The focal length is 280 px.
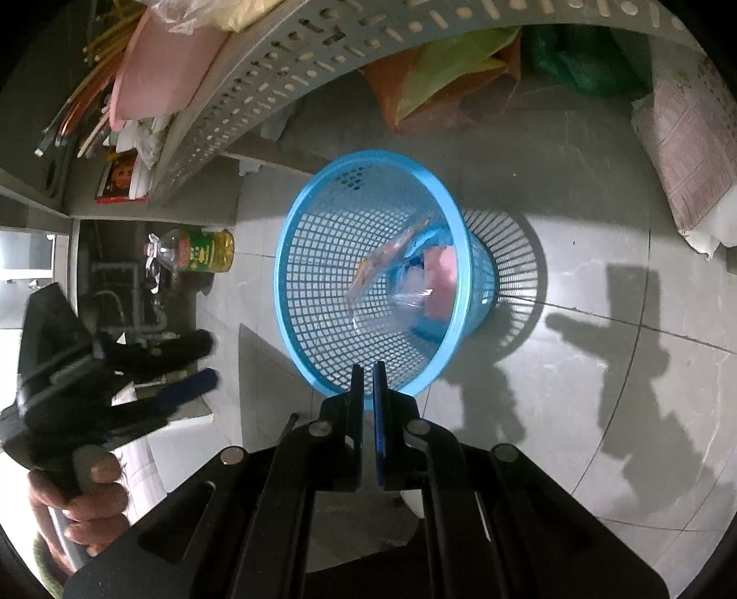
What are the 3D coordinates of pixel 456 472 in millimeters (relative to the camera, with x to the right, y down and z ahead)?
(22, 39, 56)

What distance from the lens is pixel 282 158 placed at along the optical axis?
1.297 feet

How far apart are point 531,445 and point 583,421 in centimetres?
8.6

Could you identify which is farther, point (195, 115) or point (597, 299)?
point (597, 299)

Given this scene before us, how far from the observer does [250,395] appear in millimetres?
912

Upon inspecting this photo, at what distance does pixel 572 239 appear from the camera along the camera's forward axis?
0.280 meters

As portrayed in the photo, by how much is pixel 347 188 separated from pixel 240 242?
0.745 m

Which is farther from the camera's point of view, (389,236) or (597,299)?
(389,236)

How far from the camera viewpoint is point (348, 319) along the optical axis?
386mm

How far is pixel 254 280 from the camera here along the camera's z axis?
33.21 inches

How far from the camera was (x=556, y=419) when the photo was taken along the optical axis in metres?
0.298

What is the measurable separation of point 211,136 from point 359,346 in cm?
30.8

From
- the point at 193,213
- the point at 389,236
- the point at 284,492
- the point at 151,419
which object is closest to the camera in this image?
the point at 284,492

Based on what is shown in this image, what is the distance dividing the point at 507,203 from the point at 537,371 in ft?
0.757

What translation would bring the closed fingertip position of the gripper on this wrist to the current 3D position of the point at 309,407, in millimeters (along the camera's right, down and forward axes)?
(-140, 221, 545)

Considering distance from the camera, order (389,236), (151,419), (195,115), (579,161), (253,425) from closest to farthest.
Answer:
1. (151,419)
2. (195,115)
3. (579,161)
4. (389,236)
5. (253,425)

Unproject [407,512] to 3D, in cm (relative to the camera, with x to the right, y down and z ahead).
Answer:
(8.8, 42.9, 46.6)

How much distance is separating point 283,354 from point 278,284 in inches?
17.62

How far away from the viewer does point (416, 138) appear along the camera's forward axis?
1.386 ft

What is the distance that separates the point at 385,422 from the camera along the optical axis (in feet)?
0.273

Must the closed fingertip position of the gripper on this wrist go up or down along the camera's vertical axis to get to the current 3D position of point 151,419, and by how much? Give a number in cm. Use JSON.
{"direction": "down", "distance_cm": 5.2}

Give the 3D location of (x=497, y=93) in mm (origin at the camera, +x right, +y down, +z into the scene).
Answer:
(206, -327, 312)

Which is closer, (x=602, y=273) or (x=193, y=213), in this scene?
(x=602, y=273)

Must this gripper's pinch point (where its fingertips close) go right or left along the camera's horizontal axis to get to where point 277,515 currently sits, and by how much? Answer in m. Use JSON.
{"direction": "left", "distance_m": 0.019}

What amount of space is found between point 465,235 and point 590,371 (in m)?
0.275

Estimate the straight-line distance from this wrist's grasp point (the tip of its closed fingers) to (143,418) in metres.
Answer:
0.178

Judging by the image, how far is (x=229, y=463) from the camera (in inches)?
2.37
